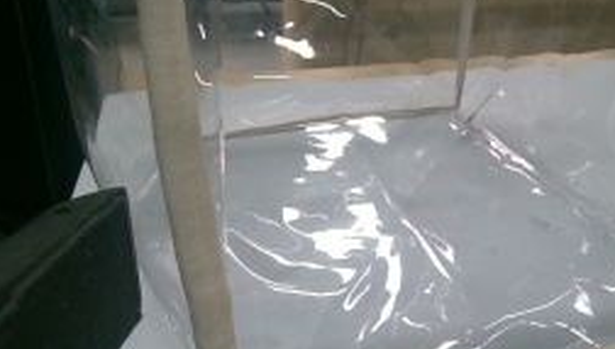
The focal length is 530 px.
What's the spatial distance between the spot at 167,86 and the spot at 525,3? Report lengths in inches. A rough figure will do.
18
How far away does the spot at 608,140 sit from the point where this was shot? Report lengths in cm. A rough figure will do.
36
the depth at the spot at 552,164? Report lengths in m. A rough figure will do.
0.33
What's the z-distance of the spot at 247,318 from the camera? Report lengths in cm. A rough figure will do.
21
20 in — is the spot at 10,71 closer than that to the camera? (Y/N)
N
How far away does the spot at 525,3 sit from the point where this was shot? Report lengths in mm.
478
